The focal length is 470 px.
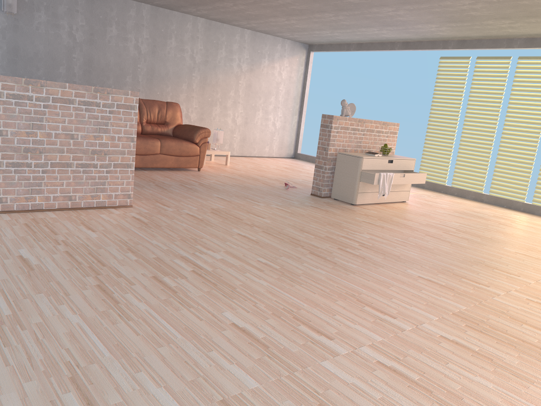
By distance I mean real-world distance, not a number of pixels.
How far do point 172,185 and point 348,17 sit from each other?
141 inches

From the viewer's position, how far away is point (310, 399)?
1.78 m

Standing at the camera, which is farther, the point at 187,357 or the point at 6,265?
the point at 6,265

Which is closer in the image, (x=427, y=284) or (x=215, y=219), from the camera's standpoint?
(x=427, y=284)

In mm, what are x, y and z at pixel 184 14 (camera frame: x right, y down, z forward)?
(-1493, -3275, 8146)

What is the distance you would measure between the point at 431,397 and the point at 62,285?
190cm

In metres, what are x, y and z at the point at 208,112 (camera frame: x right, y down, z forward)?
(-1.18, -1.71, 8.90)

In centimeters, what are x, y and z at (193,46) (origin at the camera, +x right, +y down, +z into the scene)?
(-138, -280, 839)

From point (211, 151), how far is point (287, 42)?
341 centimetres

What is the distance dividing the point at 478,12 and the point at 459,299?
13.6 feet

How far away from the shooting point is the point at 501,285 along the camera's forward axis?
11.2ft

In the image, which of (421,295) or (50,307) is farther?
(421,295)

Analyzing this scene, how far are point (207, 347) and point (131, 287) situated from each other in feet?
2.45

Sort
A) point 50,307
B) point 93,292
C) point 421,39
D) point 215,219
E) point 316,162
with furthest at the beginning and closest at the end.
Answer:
1. point 421,39
2. point 316,162
3. point 215,219
4. point 93,292
5. point 50,307

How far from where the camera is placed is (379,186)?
563 centimetres

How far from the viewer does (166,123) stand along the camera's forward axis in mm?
7265

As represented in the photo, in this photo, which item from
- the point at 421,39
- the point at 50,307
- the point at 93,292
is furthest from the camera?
the point at 421,39

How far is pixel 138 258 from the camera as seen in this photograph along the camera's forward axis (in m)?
3.06

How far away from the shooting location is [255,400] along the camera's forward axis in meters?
1.73

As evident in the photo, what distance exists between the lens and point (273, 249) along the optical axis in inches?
142

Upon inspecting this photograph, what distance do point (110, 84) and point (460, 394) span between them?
7.14 metres

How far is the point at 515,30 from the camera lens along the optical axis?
6.36m

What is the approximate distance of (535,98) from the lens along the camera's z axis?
22.2 feet
